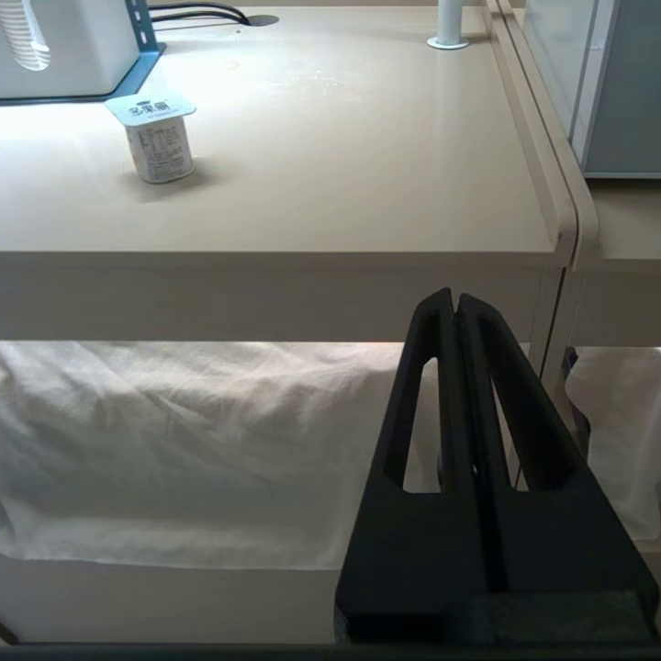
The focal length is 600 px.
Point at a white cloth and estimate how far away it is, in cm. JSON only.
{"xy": [151, 453], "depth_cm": 79.7}
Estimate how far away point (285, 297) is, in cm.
48.5
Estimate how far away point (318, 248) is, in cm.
45.7
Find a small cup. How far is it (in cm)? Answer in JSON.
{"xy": [151, 113], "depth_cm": 50.2}
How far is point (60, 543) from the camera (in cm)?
81.6
